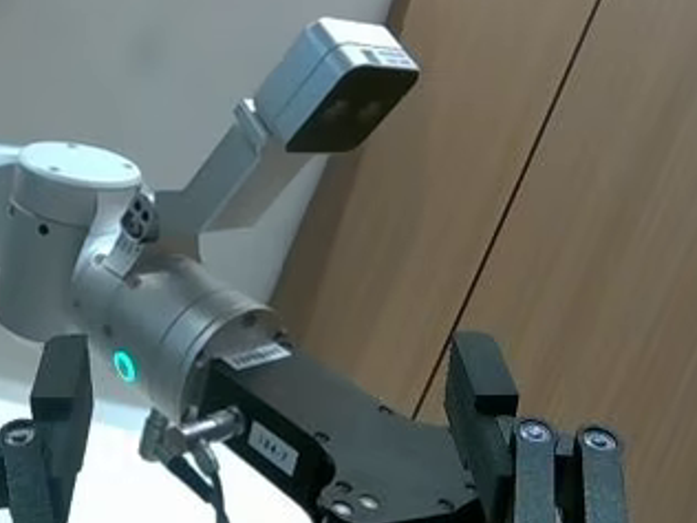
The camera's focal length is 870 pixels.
The distance between the lens and the spot at (506, 84) is 29.7 in.
By my estimate, the spot at (292, 199) is 38.9 in from the camera.
By my estimate, the spot at (601, 347) is 23.9 in from the camera.
The real-world distance between the spot at (181, 118) and the spot at (601, 347) is approximately 19.8 in.
